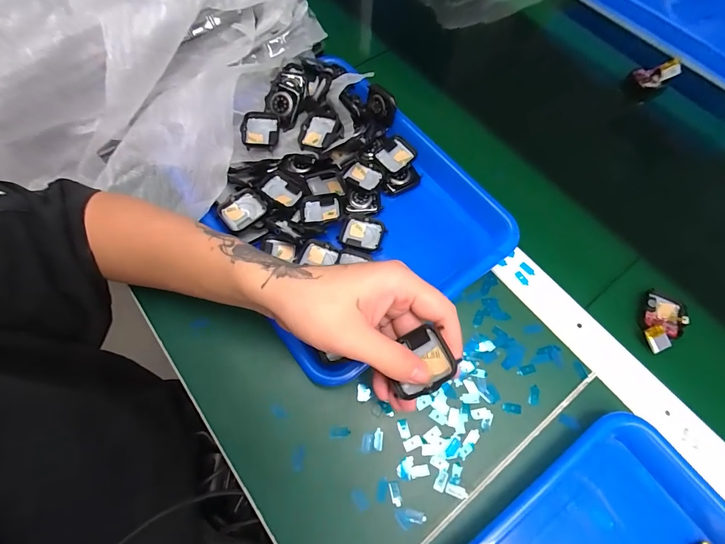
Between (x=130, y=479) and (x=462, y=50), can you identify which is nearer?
(x=130, y=479)

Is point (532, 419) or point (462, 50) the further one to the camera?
point (462, 50)

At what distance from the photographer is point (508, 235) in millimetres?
342

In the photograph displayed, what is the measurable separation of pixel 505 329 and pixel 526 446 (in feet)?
0.332

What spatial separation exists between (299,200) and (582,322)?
0.306m

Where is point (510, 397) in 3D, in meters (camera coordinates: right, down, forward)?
(0.132, 0.112, 0.318)

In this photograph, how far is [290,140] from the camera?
38.3 cm

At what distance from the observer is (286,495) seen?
11.41 inches

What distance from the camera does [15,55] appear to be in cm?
30.1

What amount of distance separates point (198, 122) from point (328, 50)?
0.679 ft

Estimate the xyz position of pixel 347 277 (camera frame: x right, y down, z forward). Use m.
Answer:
(-0.010, 0.003, 0.225)

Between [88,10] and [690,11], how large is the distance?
832mm

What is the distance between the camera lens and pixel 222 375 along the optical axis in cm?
32.6

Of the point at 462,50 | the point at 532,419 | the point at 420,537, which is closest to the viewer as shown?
the point at 420,537

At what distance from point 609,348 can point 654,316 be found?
59mm

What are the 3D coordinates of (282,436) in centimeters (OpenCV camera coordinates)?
(-7.0, 14.2, 30.8)

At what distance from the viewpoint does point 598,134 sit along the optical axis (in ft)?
2.285

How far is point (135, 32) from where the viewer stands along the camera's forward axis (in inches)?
12.89

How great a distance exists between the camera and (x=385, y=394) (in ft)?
0.816

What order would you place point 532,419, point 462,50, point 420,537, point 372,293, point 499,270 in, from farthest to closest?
point 462,50 > point 499,270 > point 532,419 > point 420,537 > point 372,293

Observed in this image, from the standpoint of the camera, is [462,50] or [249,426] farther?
[462,50]

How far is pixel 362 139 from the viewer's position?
0.375 m

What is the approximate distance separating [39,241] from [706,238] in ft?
2.539
